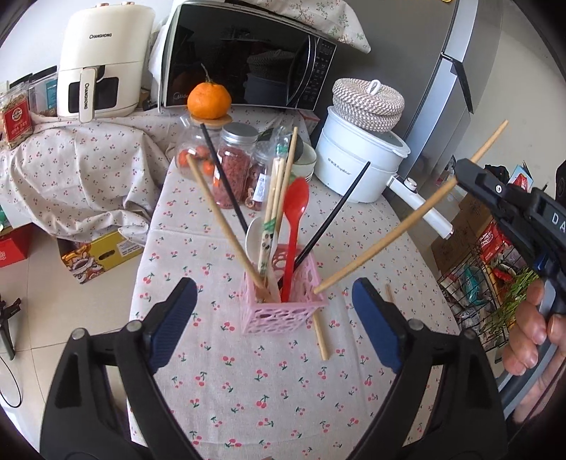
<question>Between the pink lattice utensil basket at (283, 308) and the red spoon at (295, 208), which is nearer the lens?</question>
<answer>pink lattice utensil basket</answer>
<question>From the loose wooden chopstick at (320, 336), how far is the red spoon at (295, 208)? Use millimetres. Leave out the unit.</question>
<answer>179</answer>
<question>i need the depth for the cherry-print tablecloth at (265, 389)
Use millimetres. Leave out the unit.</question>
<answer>199</answer>
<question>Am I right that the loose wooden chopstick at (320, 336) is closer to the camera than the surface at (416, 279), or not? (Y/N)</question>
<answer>Y.</answer>
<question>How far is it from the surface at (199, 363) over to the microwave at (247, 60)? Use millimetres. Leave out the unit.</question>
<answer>577</answer>
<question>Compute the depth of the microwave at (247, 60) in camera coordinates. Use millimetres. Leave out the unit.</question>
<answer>402</answer>
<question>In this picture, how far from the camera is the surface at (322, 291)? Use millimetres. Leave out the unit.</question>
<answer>206</answer>
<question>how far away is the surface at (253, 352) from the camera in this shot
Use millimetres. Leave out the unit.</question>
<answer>231</answer>
